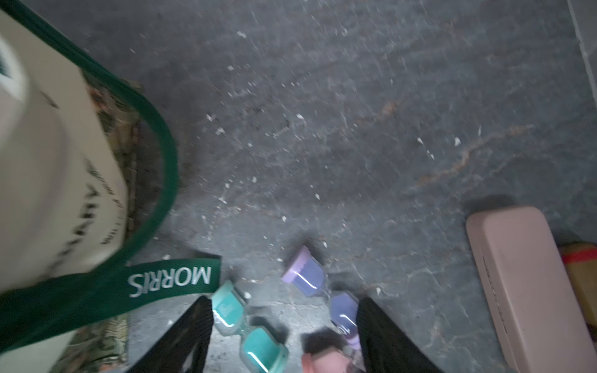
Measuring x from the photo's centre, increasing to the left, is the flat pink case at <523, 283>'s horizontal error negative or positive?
Negative
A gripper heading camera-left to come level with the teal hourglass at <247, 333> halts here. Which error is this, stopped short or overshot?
Stopped short
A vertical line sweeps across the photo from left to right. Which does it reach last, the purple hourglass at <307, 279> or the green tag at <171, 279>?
The purple hourglass
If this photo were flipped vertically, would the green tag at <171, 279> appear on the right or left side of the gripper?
Left
